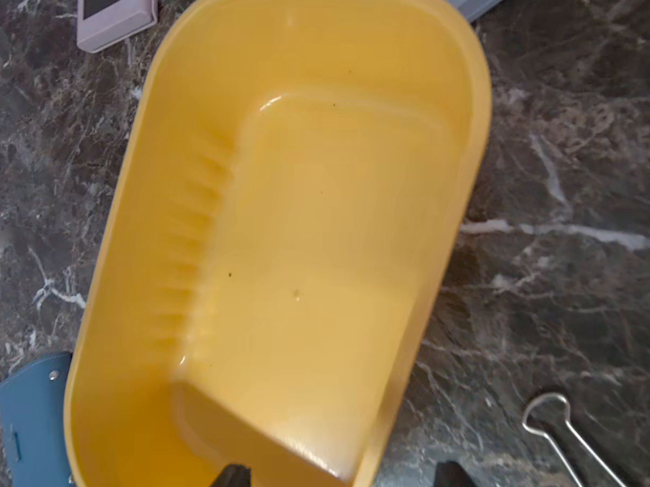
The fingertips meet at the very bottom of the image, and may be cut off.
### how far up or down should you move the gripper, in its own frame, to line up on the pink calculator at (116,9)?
up 13.7cm

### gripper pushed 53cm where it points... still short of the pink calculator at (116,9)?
no

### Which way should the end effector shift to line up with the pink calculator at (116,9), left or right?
left

